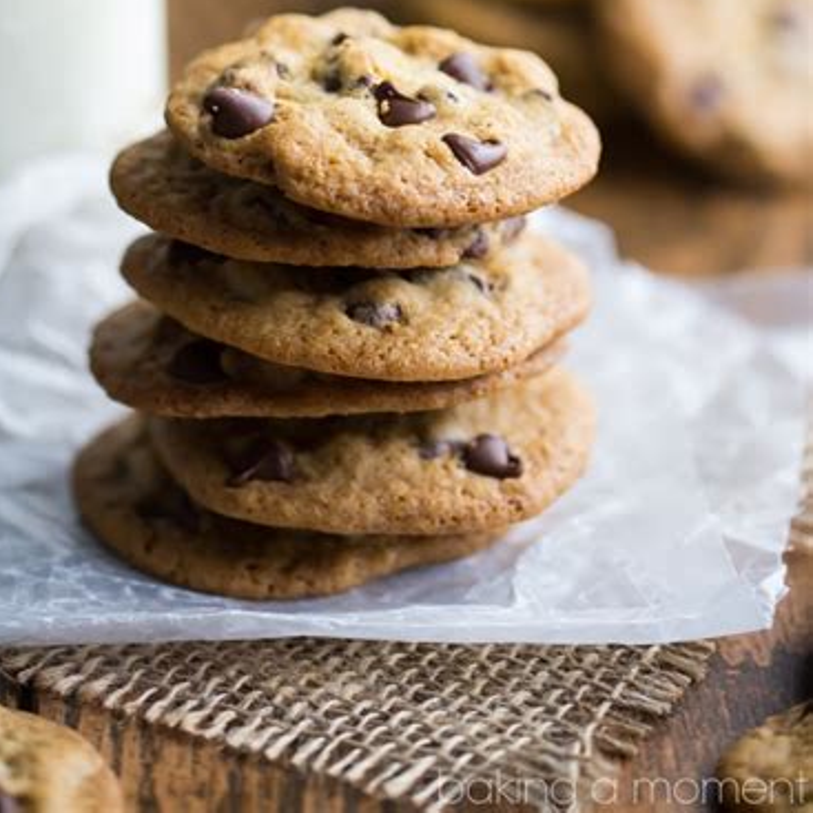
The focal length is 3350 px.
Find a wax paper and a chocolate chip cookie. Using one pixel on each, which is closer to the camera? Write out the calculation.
Wax paper: pixel (29, 397), depth ≈ 56.4 cm
Chocolate chip cookie: pixel (247, 379), depth ≈ 50.1 cm
Comparison: 50.1 < 56.4
Closer: chocolate chip cookie
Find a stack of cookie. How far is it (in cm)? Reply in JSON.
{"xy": [342, 311], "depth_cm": 49.1}
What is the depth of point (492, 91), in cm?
51.2
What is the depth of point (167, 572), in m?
0.509
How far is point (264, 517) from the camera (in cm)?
49.7
